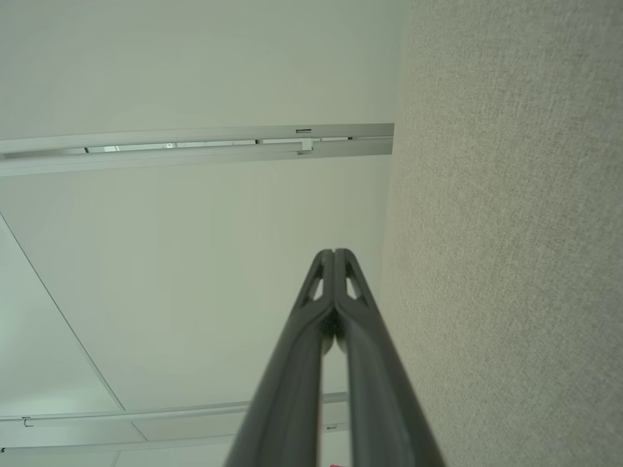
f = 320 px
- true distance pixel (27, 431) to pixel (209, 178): 121.3 centimetres.
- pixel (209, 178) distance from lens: 68.3 centimetres.
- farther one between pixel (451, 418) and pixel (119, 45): Pixel (119, 45).
